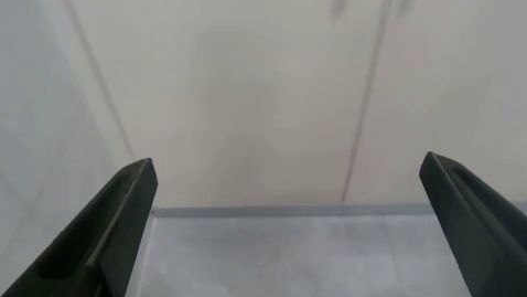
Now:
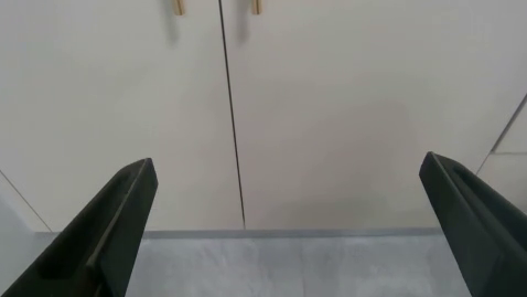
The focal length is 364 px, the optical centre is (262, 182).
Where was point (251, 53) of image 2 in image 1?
[402, 32]
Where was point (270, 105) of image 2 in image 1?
[403, 81]
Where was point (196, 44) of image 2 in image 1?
[357, 24]
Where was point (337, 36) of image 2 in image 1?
[481, 17]
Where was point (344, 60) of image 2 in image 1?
[480, 38]
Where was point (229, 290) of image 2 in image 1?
[323, 264]
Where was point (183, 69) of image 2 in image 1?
[338, 47]
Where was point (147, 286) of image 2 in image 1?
[245, 261]
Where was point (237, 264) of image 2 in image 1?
[326, 240]
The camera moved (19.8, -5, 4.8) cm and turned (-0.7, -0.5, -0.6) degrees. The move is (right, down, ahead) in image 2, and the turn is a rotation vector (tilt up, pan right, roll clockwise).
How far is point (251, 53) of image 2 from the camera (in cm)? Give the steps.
Same point in image 1: (402, 32)
Lens distortion: small
Without the rotation = (402, 32) rotated by (0.7, 0.5, 0.6) degrees = (408, 28)
Parallax in x = 408 - 251 = 157 px
Pixels from centre = 408 - 262 = 146 px
Depth = (focal length × move right - pixels from centre × move ahead) / parallax = (364 × 19.8 - 146 × 4.8) / 157 = (7207.2 - 700.8) / 157 = 6506.4 / 157 = 41.4 cm
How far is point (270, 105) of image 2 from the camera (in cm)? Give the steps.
Same point in image 1: (403, 81)
Lens distortion: small
Without the rotation = (403, 81) rotated by (0.7, 0.5, 0.6) degrees = (408, 77)
Parallax in x = 408 - 270 = 138 px
Pixels from centre = 408 - 262 = 146 px
Depth = (focal length × move right - pixels from centre × move ahead) / parallax = (364 × 19.8 - 146 × 4.8) / 138 = (7207.2 - 700.8) / 138 = 6506.4 / 138 = 47.1 cm
